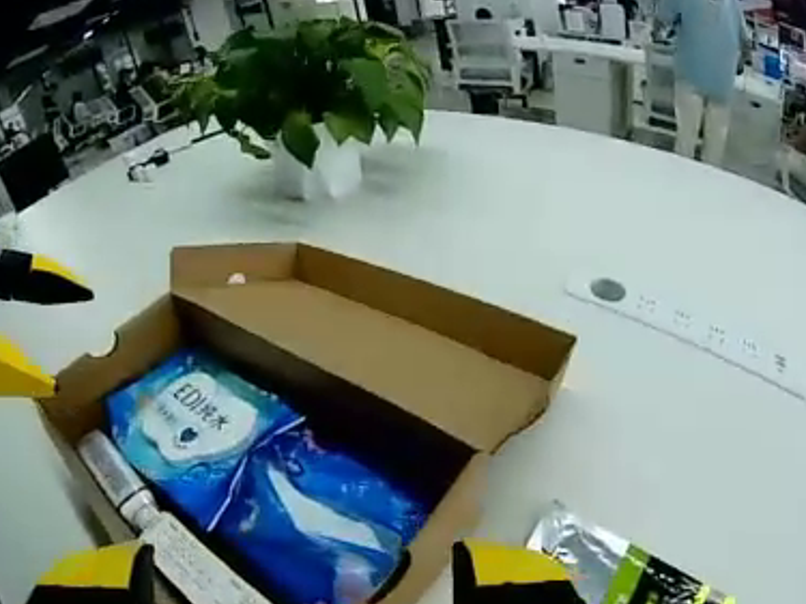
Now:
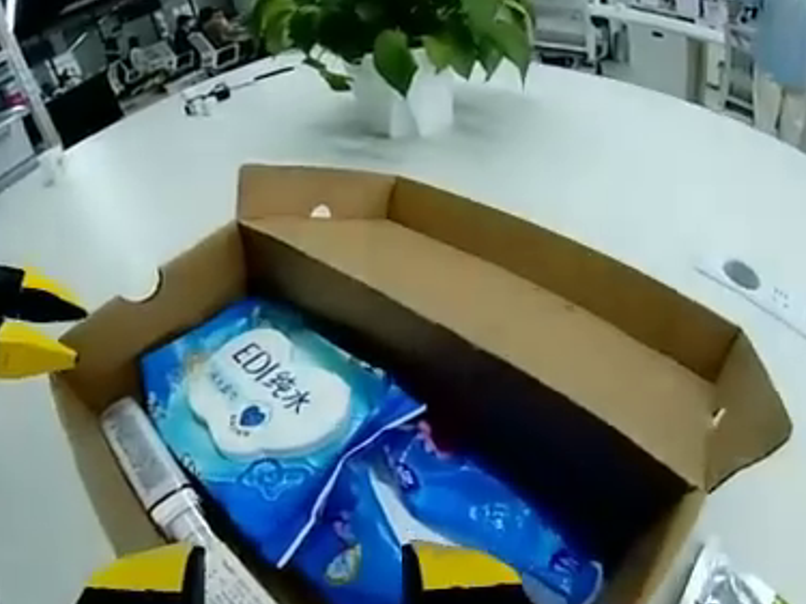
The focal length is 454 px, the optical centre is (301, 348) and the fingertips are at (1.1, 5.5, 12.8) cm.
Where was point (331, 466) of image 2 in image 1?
[239, 461]
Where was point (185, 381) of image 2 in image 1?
[139, 415]
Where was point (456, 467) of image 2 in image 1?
[331, 458]
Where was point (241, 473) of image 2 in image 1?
[182, 473]
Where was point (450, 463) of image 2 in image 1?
[327, 456]
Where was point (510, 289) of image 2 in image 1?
[387, 327]
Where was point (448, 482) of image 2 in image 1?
[325, 469]
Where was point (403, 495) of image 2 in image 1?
[291, 478]
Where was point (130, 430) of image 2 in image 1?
[100, 452]
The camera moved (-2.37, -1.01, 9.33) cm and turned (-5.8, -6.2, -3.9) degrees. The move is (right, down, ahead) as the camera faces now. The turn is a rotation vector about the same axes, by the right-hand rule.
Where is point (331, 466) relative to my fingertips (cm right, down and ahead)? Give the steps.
Match in image 1: (239, 461)
Lens distortion: small
Corrected for the turn = (239, 461) rotated by (5.8, 6.2, 3.9) degrees = (283, 410)
Shift in y = 410 - 466 = -56 px
Pixels from centre = 410 - 348 = 62 px
Depth = (focal length * move down - pixels from centre * move ahead) / shift = (454 * (-1.01) - 62 * 9.33) / (-56) = (-458.54 - 578.46) / (-56) = -1037 / (-56) = 18.5 cm
Right of the camera = (x - centre x) * depth / focal length = (331 - 301) * 18.5 / 454 = 1.2 cm
Down from the camera = (y - centre y) * depth / focal length = (466 - 348) * 18.5 / 454 = 4.8 cm
From the fingertips = (right, down, depth) - fingertips = (1.2, 4.8, 18.5) - (1.1, 5.5, 12.8) = (0.1, -0.7, 5.7) cm
Between the fingers? no
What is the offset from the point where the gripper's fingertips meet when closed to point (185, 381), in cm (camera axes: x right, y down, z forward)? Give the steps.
Match in image 1: (139, 415)
Lens distortion: too large to triangulate
Depth ≈ 27.8 cm
Right of the camera = (x - centre x) * depth / focal length = (185 - 301) * 27.8 / 454 = -7.1 cm
Down from the camera = (y - centre y) * depth / focal length = (381 - 348) * 27.8 / 454 = 2.0 cm
From the fingertips = (right, down, depth) - fingertips = (-7.1, 2.0, 27.8) - (1.1, 5.5, 12.8) = (-8.2, -3.5, 15.0) cm
Between the fingers? no
